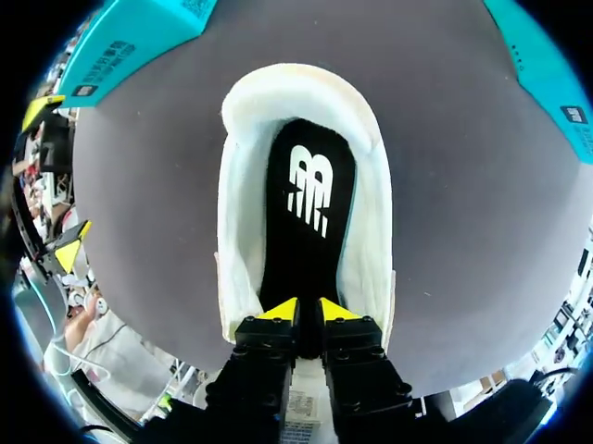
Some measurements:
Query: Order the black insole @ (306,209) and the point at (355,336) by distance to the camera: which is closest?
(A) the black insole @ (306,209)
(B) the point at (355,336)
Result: B
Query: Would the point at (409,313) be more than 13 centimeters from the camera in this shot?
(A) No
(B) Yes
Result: B
